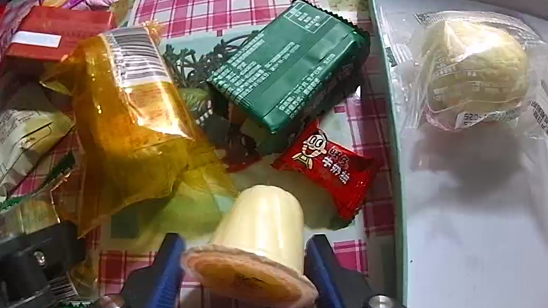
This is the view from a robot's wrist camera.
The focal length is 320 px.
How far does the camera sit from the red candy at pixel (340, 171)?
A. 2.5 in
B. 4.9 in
B. 4.9 in
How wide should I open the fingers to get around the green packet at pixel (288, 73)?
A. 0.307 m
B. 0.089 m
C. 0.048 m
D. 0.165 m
C. 0.048 m
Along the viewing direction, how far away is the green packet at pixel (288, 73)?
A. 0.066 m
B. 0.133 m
B. 0.133 m
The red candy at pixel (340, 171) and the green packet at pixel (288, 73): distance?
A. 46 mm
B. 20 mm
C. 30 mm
A. 46 mm
